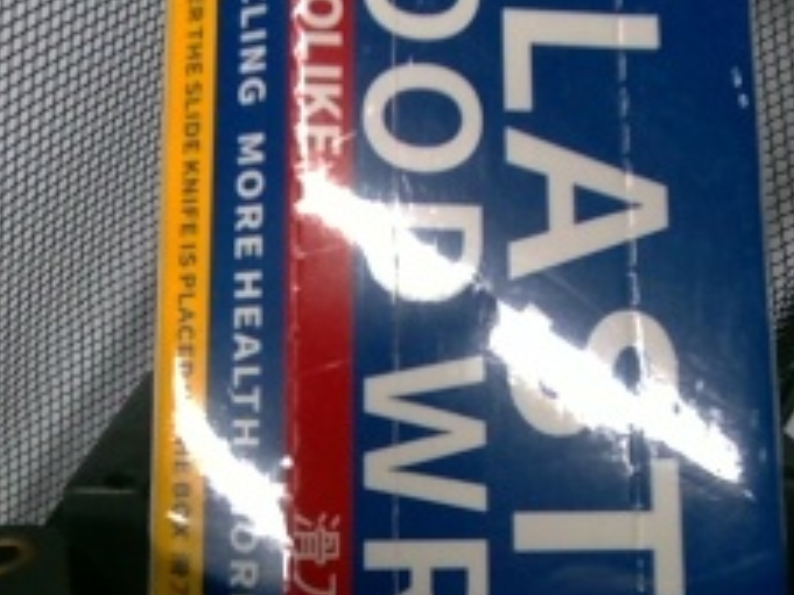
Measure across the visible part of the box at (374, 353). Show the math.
Physical size ~ 4.7 cm
Edges: (159, 353), (771, 353)
Size in the image = 771 - 159 = 612 px
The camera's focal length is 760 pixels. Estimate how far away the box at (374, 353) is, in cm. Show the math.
Distance = focal length * physical size / size in the image = 760 * 4.7 / 612 = 5.8 cm
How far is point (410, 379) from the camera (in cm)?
5.7
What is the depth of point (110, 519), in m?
0.072
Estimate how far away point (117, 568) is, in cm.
7.3
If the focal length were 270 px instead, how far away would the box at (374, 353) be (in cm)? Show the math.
Distance = focal length * physical size / size in the image = 270 * 4.7 / 612 = 2.1 cm
